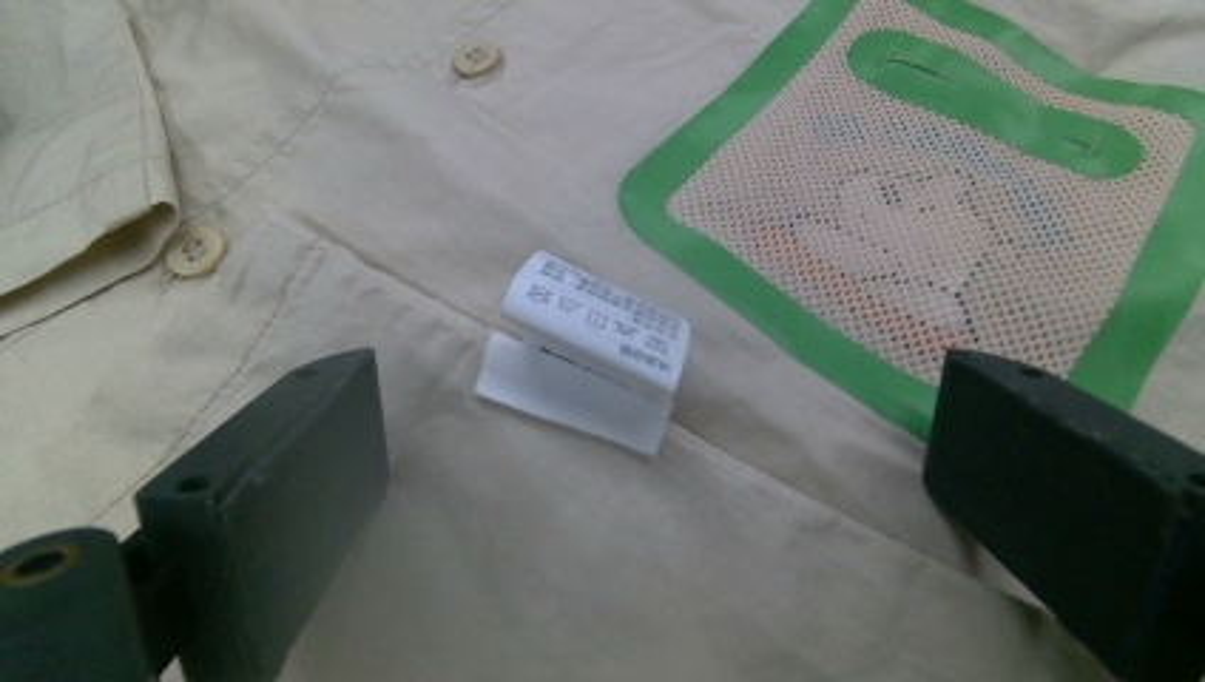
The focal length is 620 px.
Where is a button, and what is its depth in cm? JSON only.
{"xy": [194, 251], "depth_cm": 11.3}
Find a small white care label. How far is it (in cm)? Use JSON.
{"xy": [609, 328], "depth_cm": 8.5}
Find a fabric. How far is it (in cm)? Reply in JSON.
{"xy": [754, 558], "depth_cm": 8.7}
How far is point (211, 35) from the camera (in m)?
0.14
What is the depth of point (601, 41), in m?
0.14
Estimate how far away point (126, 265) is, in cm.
11.1
